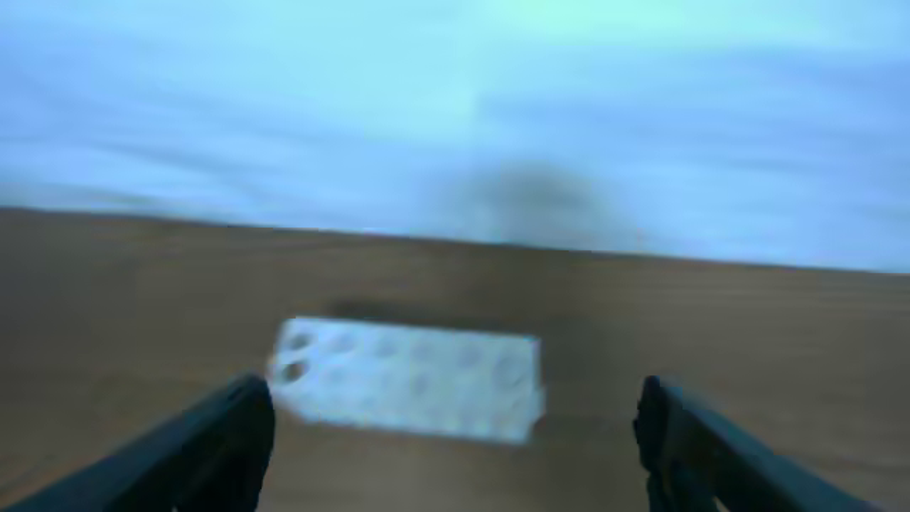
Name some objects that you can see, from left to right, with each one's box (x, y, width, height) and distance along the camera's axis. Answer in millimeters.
- light blue cloth: [0, 0, 910, 272], 320 mm
- white perforated block: [269, 317, 274, 127], 302 mm

